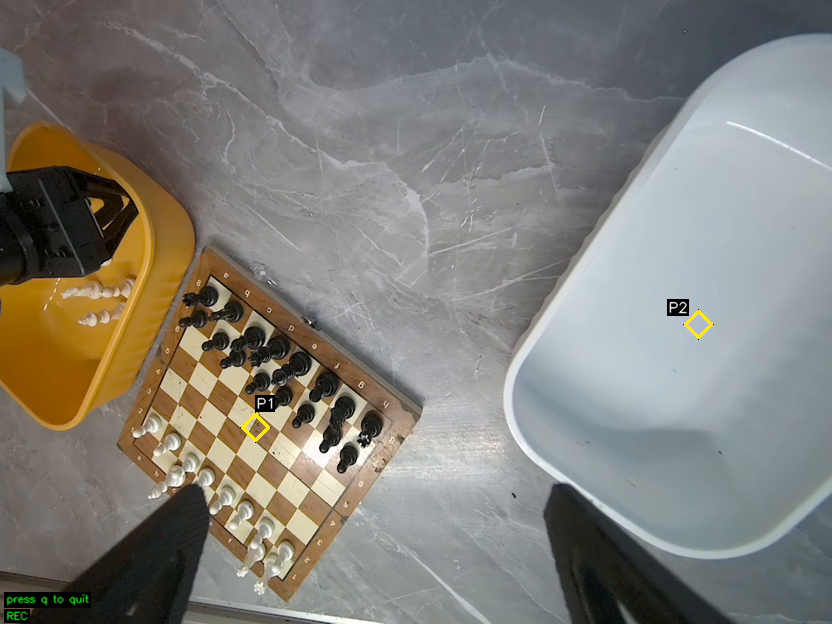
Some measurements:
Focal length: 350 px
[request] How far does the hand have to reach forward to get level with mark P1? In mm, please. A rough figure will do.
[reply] 185 millimetres
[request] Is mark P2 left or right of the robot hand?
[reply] Right
